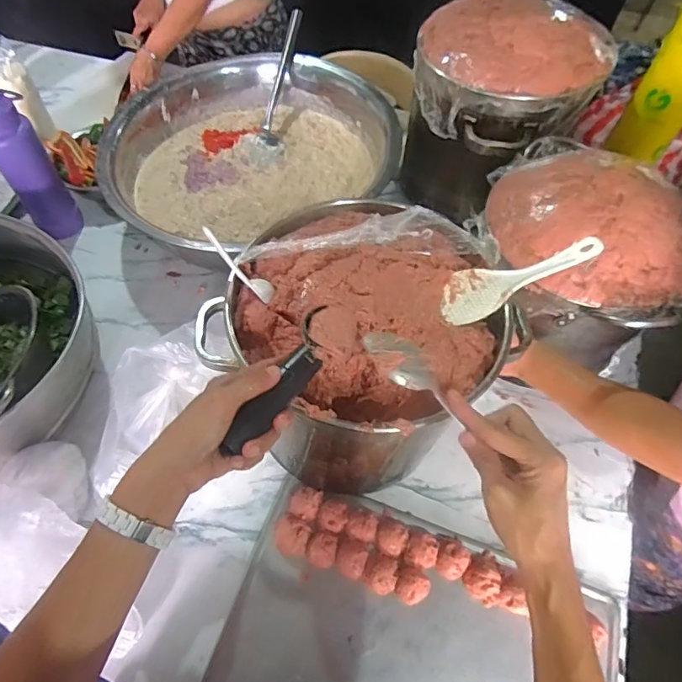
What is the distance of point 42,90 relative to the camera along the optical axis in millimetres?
1207

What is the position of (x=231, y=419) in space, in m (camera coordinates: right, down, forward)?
(-0.084, 0.060, 0.352)

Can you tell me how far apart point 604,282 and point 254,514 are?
549 millimetres

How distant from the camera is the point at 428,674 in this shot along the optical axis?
60.1 centimetres

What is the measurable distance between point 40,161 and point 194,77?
0.36 meters

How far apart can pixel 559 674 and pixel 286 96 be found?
1.05 metres

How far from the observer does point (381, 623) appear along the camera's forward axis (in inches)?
24.60

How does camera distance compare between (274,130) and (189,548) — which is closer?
(189,548)

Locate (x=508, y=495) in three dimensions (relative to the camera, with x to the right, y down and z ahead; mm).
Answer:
(118, 112, 364)

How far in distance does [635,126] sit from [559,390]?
0.51 m

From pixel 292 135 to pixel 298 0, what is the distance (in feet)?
3.44

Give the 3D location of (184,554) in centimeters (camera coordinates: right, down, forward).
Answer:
(-22.1, 29.9, 64.5)

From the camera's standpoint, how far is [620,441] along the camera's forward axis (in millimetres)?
567

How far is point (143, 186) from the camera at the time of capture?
2.983 feet

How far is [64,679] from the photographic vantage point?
29.9 centimetres

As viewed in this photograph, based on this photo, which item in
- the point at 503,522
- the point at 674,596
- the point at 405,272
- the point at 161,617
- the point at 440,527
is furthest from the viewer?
the point at 674,596

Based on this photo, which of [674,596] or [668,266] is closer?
[668,266]

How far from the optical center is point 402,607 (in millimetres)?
631

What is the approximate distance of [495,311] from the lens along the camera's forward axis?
1.750 ft

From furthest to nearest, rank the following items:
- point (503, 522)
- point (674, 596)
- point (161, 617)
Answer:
point (674, 596) → point (161, 617) → point (503, 522)

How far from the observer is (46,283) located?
2.948 feet

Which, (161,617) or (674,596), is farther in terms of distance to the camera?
(674,596)

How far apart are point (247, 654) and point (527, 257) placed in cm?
61.4
